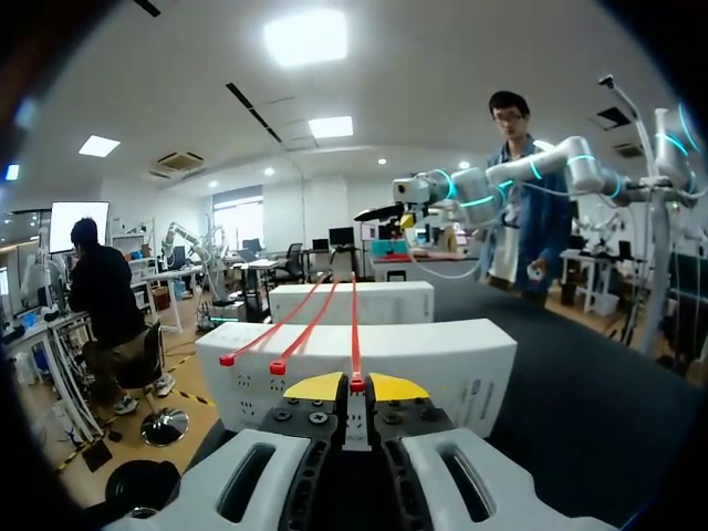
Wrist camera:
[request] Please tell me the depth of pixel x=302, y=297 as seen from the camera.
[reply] 0.38m
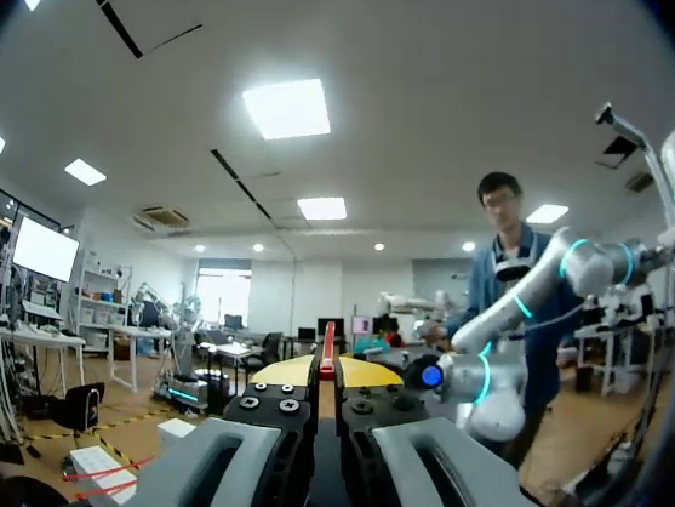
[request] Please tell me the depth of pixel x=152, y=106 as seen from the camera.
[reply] 1.44m
